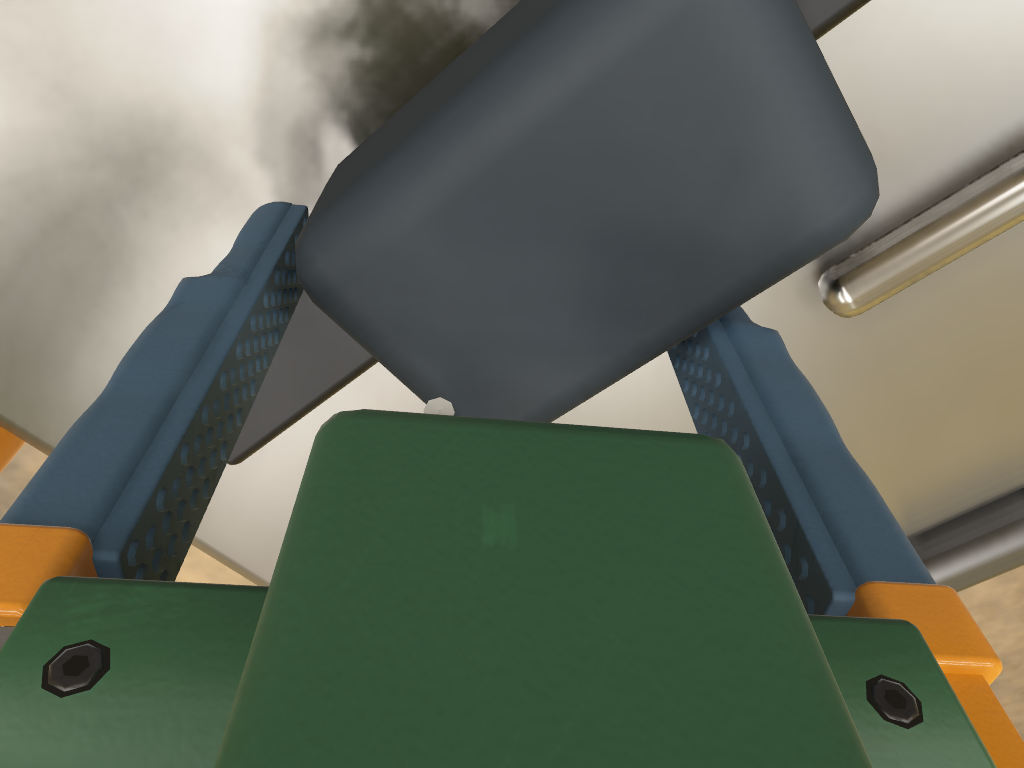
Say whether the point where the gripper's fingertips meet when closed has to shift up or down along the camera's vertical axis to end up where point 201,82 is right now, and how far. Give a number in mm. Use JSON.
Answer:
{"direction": "up", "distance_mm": 38}

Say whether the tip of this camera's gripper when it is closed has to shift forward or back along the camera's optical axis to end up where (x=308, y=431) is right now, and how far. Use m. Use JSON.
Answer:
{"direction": "forward", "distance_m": 0.055}

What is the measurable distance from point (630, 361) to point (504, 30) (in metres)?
0.06

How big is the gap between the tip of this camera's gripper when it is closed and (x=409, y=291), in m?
0.05

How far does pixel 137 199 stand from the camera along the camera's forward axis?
17.6 cm

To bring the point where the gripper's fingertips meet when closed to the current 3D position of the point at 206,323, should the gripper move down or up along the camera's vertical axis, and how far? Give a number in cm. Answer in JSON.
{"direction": "down", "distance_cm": 2.0}

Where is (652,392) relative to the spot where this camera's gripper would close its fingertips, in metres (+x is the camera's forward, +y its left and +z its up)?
(0.049, -0.048, -0.033)

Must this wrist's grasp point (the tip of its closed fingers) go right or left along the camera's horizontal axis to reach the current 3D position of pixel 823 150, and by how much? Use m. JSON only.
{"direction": "right", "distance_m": 0.053}

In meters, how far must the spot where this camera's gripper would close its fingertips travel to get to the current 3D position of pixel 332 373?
0.05

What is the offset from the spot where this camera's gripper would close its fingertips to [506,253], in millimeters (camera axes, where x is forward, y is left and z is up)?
(-51, -5, -9)

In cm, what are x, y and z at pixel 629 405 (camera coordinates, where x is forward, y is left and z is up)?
(21.7, -3.6, -0.7)

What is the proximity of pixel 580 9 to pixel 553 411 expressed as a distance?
68 mm

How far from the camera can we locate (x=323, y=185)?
0.573 ft

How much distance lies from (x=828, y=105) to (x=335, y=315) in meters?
0.09

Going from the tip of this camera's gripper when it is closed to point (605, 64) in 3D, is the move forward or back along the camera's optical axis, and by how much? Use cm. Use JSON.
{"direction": "back", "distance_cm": 6.8}

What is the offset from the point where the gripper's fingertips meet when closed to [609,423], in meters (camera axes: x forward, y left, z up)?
(0.055, -0.036, -0.042)

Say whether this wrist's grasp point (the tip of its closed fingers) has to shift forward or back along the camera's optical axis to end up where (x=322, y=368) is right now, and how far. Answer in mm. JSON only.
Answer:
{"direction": "forward", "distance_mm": 19}

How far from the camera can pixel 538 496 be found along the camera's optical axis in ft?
0.15

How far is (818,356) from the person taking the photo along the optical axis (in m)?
0.21

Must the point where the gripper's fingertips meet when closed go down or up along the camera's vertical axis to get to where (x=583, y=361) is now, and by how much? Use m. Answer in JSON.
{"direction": "down", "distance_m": 0.026}
